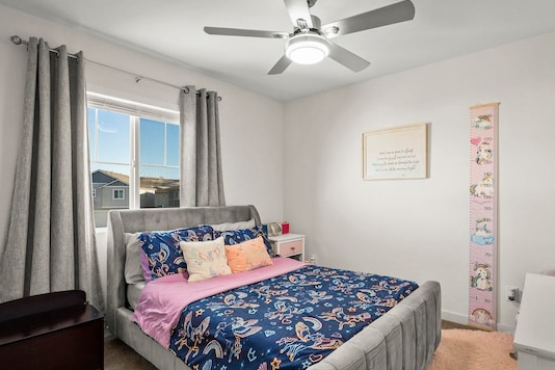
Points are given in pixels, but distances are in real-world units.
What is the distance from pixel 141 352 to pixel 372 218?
8.58ft

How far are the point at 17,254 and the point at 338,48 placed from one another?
8.77 ft

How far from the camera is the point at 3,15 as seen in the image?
2364 millimetres

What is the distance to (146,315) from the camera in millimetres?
2210

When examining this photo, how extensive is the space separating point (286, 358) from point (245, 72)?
294cm

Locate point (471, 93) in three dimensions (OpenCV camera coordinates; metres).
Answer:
(1.88, -0.89, 2.87)

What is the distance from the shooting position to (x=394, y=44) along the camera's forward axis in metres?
2.73

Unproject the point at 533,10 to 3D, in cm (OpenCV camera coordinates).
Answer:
(188, -127, 216)

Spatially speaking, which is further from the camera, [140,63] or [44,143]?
[140,63]

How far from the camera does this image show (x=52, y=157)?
2466mm

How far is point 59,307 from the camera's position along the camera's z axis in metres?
2.34

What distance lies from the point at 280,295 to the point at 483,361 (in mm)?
1650

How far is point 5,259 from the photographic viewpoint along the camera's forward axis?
2278 millimetres

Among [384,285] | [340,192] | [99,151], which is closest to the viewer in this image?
[384,285]

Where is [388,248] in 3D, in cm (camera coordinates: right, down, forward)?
(127, 73, 340)

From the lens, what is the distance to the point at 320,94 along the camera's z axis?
13.4 feet

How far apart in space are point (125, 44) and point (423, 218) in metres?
3.37

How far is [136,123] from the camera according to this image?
10.3ft

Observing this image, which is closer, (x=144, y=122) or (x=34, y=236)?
(x=34, y=236)

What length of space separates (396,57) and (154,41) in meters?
2.28

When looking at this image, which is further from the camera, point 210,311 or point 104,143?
point 104,143

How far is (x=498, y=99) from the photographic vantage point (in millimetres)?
2719

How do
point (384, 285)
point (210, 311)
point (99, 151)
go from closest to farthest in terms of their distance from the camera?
point (210, 311), point (384, 285), point (99, 151)
